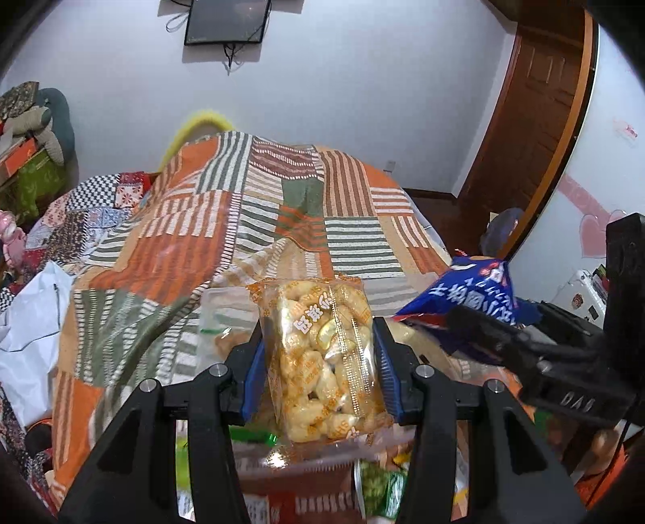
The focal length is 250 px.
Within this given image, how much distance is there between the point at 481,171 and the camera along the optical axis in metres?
1.743

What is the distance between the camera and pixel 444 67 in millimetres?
1191

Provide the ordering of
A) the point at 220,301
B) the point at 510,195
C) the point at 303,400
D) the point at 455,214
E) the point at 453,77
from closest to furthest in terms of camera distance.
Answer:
the point at 303,400, the point at 220,301, the point at 453,77, the point at 510,195, the point at 455,214

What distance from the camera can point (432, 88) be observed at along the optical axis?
1307 mm

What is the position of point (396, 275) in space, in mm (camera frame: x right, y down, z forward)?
(125, 26, 413)

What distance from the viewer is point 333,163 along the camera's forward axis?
2.109 ft

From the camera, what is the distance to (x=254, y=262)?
0.348 metres

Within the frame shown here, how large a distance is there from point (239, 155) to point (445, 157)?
6.224ft

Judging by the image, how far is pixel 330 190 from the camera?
0.589 metres

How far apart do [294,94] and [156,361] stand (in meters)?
1.412

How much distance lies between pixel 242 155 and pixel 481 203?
2.056 m

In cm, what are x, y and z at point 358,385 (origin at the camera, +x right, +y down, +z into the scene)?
(1.4, 4.9, 8.8)

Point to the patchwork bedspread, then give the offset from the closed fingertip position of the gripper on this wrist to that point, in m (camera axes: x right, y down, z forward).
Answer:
(306, 202), offset (-0.036, -0.164, 0.408)

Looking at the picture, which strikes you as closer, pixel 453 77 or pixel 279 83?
pixel 279 83

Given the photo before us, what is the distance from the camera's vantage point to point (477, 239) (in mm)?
1744

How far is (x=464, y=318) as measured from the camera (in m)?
0.122

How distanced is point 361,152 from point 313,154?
104.7 centimetres

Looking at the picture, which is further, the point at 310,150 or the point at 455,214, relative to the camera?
the point at 455,214
